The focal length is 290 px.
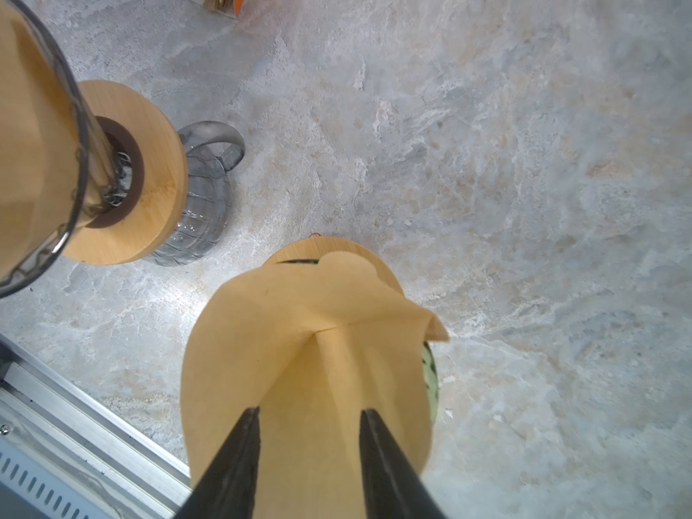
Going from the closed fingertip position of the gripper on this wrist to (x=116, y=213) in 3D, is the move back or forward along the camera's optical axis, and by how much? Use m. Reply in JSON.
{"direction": "forward", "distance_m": 0.060}

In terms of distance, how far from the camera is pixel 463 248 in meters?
0.276

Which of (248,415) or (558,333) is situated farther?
(558,333)

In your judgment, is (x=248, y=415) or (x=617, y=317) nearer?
(x=248, y=415)

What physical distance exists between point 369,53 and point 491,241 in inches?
7.48

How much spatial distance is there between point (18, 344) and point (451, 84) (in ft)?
1.581

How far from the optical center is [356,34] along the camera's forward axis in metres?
0.262

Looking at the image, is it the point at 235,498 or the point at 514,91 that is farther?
the point at 514,91

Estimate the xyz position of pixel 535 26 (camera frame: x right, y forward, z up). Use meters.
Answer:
(0.158, 0.270, 0.185)

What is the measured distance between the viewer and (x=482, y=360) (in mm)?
281

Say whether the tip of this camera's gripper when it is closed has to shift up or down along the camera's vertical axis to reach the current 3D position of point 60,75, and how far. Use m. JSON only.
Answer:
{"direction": "up", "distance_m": 0.109}

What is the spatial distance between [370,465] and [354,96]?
0.264 m

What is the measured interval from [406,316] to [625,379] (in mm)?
302

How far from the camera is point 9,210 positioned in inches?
4.86

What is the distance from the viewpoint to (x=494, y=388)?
0.282 metres

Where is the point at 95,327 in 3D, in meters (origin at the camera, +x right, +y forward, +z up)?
(-0.250, 0.261, -0.063)

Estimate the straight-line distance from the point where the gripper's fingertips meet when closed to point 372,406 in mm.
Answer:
29

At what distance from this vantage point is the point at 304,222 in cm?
26.7

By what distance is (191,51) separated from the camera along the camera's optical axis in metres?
0.254

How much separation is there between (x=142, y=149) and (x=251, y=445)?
0.159 metres

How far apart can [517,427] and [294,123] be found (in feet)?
1.079

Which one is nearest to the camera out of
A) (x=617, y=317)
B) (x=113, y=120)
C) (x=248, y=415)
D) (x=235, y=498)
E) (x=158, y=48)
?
(x=235, y=498)

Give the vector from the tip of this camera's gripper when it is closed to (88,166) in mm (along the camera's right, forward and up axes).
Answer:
(-83, 4, 83)

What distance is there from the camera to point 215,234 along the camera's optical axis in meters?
0.242

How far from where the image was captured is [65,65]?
0.288ft

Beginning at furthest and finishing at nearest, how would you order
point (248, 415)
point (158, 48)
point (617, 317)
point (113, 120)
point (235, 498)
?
1. point (617, 317)
2. point (158, 48)
3. point (113, 120)
4. point (248, 415)
5. point (235, 498)

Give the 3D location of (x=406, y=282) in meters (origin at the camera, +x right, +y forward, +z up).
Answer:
(0.052, 0.274, -0.020)
